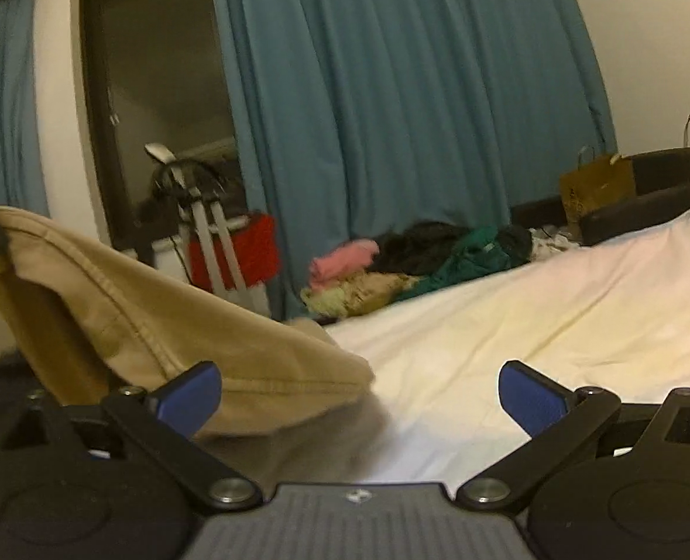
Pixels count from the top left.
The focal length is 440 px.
Query: Quick one: depth of the sheet at <559, 309> in m?
Result: 0.49
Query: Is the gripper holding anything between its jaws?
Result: No, its jaws are open with nothing held between them.
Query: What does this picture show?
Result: A gripper with two open jaws faces a bed with a pale sheet and a tan piece of fabric, with piled clothes and blue-green curtains behind it.
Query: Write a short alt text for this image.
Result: A gripper's view across a bed in a room with teal curtains and a heap of clothes.
Query: What depth does the camera see point <333, 7> at in m?
Result: 1.49
Query: How much more depth does point <367, 119> have than point <645, 317> in m?
Result: 1.19
Query: I'd like the distance from the camera to point <27, 199>. (in m)
Result: 1.61
